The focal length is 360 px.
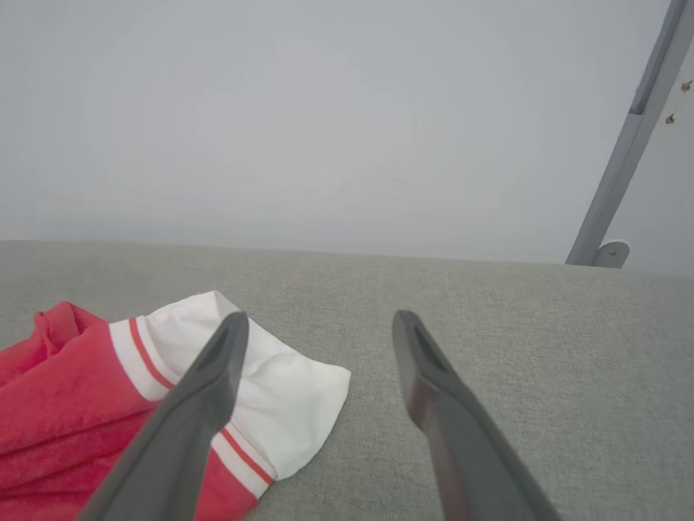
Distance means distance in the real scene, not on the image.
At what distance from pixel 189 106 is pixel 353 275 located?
0.328 m

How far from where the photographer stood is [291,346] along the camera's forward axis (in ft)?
0.948

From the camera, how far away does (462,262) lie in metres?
0.389

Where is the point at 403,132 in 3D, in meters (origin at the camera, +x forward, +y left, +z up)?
(0.465, -0.070, 0.162)

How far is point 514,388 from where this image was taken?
0.261 metres

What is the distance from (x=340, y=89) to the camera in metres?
0.439

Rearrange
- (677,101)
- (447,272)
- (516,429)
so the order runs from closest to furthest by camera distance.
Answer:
(516,429)
(447,272)
(677,101)

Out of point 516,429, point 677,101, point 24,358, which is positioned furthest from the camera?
point 677,101

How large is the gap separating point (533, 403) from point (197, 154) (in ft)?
1.627

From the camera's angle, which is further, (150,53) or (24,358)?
(150,53)

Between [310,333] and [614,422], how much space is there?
21.6 cm

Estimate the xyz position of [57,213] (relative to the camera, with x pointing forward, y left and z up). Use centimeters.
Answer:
(59.9, 52.3, 8.6)

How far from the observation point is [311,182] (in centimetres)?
52.2

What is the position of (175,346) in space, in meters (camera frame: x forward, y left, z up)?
(0.194, 0.096, -0.049)

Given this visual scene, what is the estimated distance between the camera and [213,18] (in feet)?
1.308

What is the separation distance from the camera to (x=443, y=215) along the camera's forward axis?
535mm

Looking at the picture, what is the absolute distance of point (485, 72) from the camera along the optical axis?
415mm

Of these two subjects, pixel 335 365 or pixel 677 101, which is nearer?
pixel 335 365

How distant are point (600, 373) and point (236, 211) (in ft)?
1.602

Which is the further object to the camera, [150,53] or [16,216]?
[16,216]

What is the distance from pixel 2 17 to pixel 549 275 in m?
0.724

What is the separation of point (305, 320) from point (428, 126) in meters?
0.296

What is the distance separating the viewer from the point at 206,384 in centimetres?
7.8
